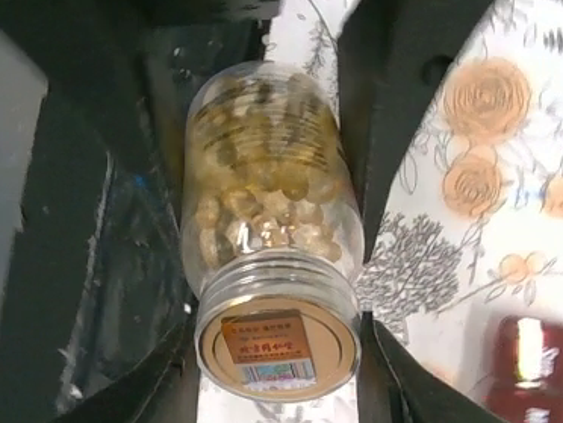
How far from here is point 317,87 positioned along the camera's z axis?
19.3 cm

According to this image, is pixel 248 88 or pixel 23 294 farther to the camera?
pixel 23 294

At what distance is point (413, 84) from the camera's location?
0.141 metres

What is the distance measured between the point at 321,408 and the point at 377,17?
200mm

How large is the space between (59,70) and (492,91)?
0.701 ft

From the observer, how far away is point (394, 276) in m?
0.281

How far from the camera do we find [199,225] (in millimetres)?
155

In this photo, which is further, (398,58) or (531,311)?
(531,311)

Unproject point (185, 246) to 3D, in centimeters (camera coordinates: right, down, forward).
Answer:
(-2.6, 0.9, 16.0)

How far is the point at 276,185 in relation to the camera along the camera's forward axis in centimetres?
15.3

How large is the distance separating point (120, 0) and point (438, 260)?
0.633 ft

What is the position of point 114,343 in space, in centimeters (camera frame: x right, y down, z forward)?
(-9.1, 7.2, 32.1)

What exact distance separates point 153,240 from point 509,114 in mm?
191

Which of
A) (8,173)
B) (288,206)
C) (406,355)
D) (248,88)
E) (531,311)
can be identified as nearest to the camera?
(406,355)

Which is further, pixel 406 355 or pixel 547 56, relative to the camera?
pixel 547 56

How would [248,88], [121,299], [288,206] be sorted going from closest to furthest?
[288,206]
[248,88]
[121,299]

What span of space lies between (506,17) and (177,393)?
256mm

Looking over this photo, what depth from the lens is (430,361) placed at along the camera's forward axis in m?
0.271

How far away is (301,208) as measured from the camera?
0.150 m

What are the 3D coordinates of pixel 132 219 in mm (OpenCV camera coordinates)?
(-82, 4, 328)

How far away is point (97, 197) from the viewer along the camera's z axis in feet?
1.091

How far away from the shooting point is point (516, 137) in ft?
0.902
